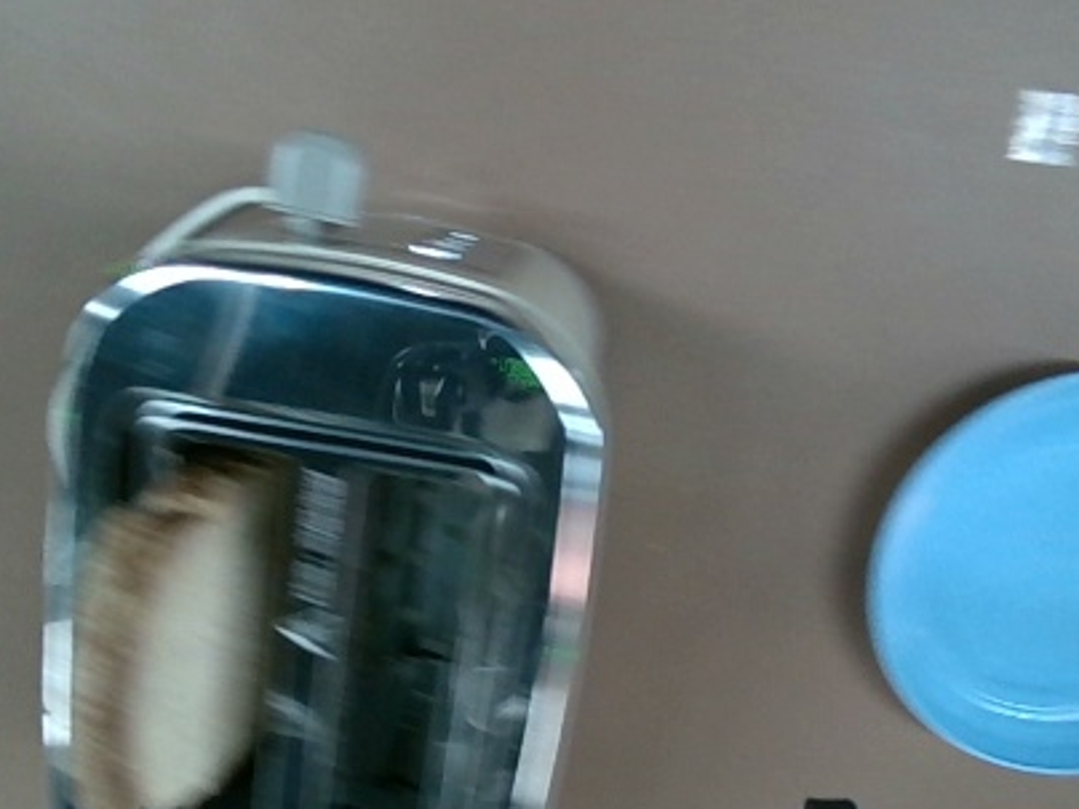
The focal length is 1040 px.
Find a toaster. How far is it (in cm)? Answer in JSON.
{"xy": [319, 586], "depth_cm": 30.2}
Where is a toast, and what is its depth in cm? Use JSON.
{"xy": [174, 642], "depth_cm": 27.8}
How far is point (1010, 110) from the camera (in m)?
0.435
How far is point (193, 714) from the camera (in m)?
0.297
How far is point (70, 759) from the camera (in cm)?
26.9
